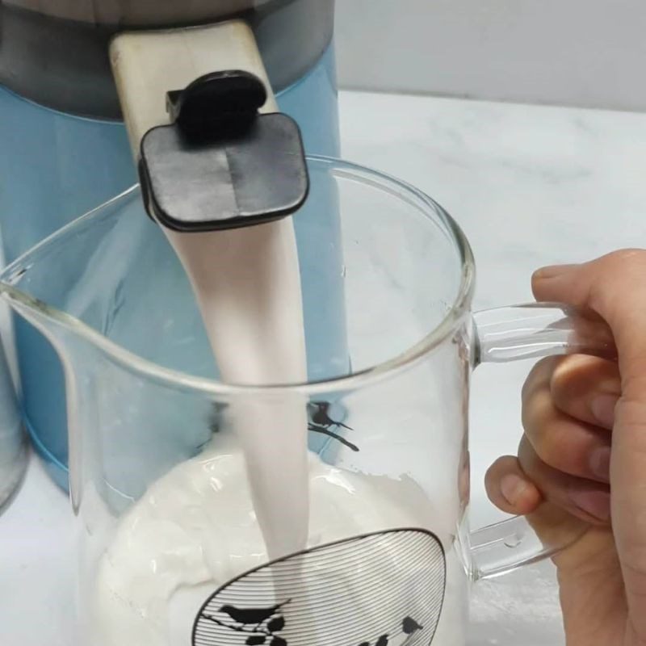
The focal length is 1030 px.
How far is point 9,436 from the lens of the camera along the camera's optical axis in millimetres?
415

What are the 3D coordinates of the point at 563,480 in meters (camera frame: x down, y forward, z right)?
(0.05, 0.35, 0.08)

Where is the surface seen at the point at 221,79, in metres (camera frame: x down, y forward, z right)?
(-0.06, 0.24, -0.02)

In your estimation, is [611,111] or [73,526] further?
[611,111]

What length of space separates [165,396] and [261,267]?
0.13ft

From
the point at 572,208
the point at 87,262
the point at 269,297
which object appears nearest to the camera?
the point at 269,297

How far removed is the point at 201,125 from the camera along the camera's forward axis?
9.7 inches

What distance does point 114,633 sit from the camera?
289 mm

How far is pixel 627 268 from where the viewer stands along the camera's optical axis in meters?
0.31

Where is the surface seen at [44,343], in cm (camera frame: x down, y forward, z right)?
(1, 38, -10)

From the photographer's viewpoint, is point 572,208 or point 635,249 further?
point 572,208

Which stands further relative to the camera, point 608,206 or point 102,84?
point 608,206

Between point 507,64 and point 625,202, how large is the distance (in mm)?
104

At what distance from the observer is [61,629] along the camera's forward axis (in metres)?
0.38

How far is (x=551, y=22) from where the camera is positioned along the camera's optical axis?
566 mm

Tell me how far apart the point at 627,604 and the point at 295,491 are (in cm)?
13

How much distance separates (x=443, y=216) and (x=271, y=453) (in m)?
0.08

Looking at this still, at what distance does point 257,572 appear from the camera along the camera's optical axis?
255 millimetres

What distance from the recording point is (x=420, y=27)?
58 cm

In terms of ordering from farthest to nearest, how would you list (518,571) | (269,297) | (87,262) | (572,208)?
1. (572,208)
2. (518,571)
3. (87,262)
4. (269,297)

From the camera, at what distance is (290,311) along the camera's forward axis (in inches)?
10.3

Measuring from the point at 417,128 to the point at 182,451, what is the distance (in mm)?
358

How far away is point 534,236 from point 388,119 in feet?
0.40
